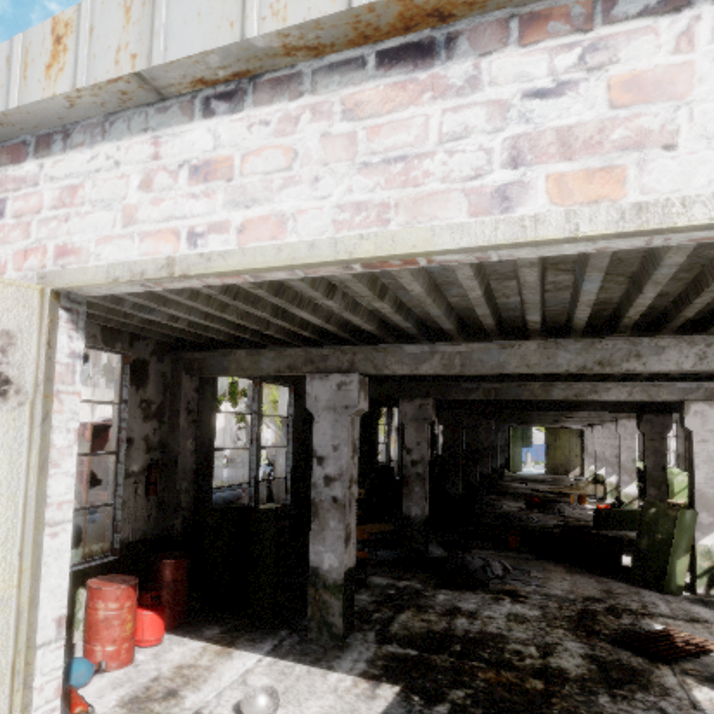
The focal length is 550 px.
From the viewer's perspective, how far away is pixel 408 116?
2.61 m

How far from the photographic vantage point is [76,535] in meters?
9.66

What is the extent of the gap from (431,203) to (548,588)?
1117cm

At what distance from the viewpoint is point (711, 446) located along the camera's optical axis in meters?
12.1

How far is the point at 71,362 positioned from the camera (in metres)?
3.31

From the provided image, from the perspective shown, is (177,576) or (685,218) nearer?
(685,218)

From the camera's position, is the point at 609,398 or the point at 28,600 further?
the point at 609,398

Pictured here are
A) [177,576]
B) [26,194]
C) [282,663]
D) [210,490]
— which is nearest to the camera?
[26,194]

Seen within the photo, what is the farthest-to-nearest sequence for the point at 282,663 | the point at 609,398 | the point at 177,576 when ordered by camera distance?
the point at 609,398 > the point at 177,576 > the point at 282,663

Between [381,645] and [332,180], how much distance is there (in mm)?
7228

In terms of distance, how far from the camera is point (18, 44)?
3164 millimetres

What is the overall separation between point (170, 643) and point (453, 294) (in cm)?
605

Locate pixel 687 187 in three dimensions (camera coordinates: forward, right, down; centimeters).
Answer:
(224, 119, -62)

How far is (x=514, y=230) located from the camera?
2388mm

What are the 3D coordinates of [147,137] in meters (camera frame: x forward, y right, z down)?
(3.08, -1.20, -1.24)

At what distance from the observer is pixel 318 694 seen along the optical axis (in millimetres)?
6250

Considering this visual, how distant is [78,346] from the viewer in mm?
3375

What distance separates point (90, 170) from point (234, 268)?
1240mm

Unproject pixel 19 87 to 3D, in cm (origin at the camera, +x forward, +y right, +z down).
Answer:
(311, -199, -158)

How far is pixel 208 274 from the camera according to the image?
9.33ft

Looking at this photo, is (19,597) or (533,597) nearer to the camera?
(19,597)

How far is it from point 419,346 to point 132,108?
18.0ft

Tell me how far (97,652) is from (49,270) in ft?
17.7
